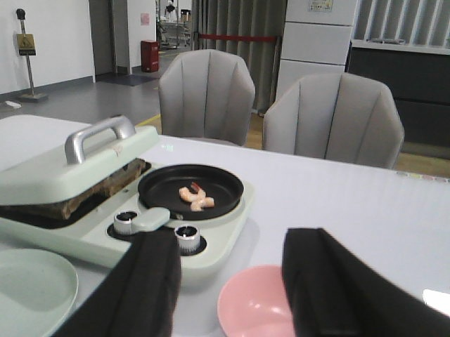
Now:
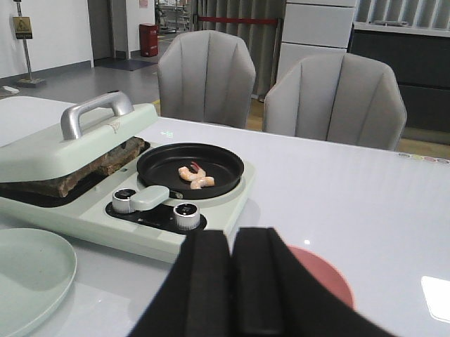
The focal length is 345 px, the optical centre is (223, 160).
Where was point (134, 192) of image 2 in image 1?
[135, 215]
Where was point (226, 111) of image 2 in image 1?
[226, 128]
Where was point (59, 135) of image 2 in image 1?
[62, 159]
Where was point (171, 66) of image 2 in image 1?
[172, 84]
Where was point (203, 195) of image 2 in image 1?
[203, 216]
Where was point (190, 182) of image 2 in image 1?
[190, 203]
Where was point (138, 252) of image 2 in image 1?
hidden
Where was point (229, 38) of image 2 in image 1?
[229, 57]
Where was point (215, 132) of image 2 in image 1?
[215, 150]
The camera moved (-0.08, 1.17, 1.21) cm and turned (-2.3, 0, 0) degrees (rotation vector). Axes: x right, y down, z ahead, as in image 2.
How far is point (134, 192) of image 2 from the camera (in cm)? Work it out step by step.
Match in image 1: (135, 215)
Lens distortion: small
Corrected for the turn = (135, 215) rotated by (2.3, 0, 0) degrees = (135, 201)
Parallax in y = 201 - 192 = 9 px, too small to triangulate
Depth ~ 44.3 cm
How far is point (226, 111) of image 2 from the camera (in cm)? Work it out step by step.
Match in image 1: (226, 128)
Lens distortion: small
Corrected for the turn = (226, 128) rotated by (2.3, 0, 0) degrees = (226, 114)
Parallax in y = 114 - 111 = 3 px, too small to triangulate
Depth ~ 180.7 cm
